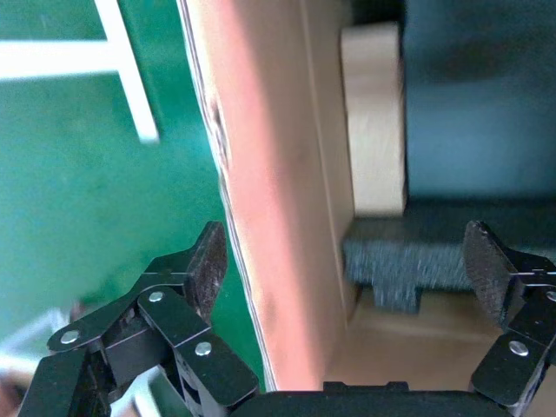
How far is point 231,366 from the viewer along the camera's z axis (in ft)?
0.28

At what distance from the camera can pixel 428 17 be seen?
34.7 centimetres

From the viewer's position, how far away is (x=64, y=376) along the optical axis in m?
0.09

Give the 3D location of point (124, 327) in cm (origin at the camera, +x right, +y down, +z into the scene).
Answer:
(-4.1, 3.3, 10.7)

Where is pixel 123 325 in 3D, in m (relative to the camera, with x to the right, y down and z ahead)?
(-0.042, 0.032, 0.107)

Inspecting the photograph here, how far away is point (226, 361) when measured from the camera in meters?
0.09

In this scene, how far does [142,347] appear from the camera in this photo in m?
0.10

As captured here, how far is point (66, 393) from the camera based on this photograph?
8.1cm

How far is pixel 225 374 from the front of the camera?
8.2cm

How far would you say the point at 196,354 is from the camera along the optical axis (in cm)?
8.8

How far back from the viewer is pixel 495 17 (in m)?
0.33

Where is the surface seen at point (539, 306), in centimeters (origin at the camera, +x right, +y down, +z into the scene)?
(7.2, 2.7, 9.6)
